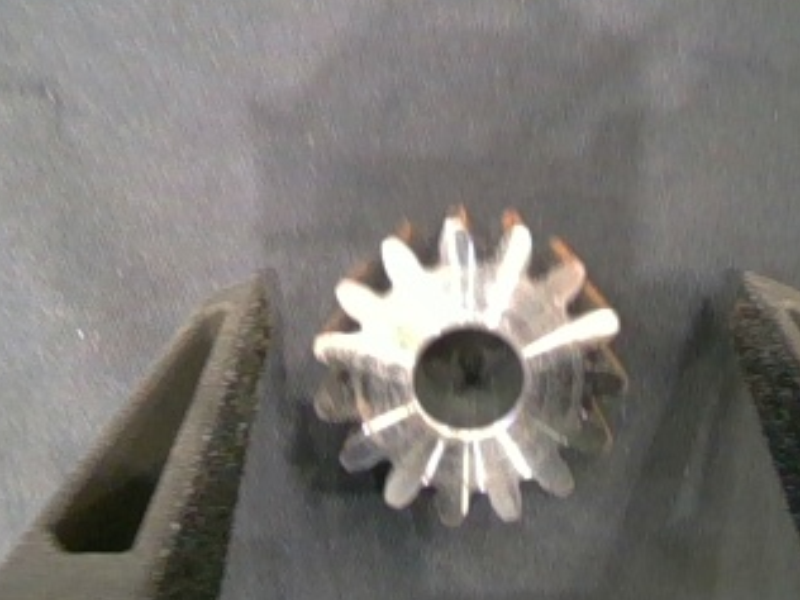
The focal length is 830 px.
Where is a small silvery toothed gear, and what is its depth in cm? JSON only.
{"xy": [459, 348], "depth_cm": 11.5}
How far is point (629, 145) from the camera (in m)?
0.126
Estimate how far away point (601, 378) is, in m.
0.113
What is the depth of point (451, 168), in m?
0.128
